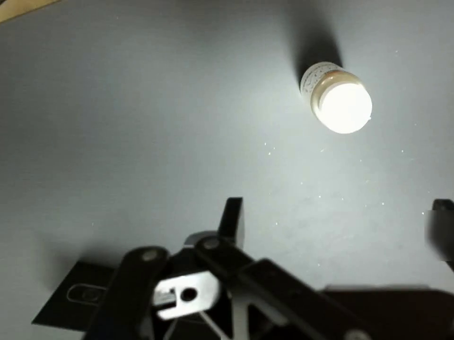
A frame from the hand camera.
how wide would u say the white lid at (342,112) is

4.2cm

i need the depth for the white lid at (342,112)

27.9cm

